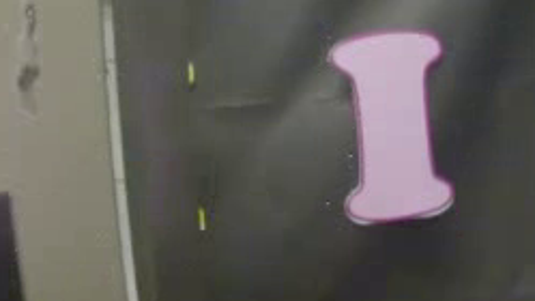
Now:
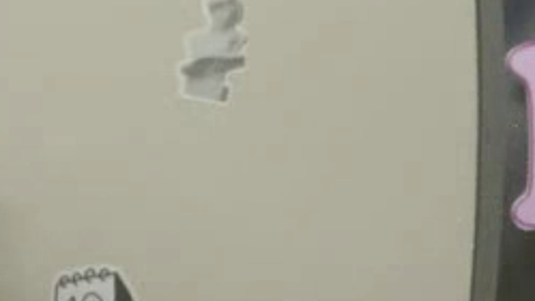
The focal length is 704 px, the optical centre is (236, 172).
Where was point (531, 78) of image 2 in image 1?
[357, 72]
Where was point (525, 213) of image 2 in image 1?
[359, 208]
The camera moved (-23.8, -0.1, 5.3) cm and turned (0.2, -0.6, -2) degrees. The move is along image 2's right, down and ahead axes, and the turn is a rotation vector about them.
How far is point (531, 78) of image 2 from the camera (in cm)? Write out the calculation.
Match in image 1: (357, 72)
Lens distortion: too large to triangulate
Depth ≈ 97.2 cm
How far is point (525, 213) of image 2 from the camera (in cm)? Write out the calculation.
Match in image 1: (359, 208)
Lens distortion: too large to triangulate
Depth ≈ 99.5 cm
